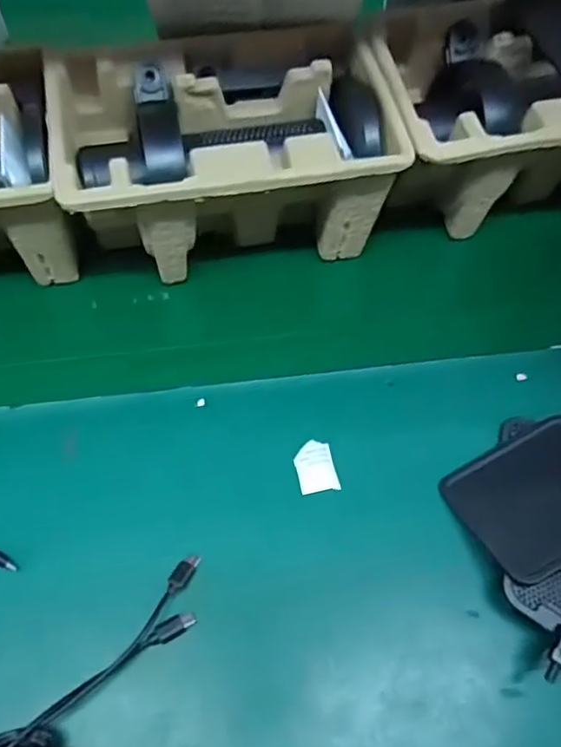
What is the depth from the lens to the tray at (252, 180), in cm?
44.9
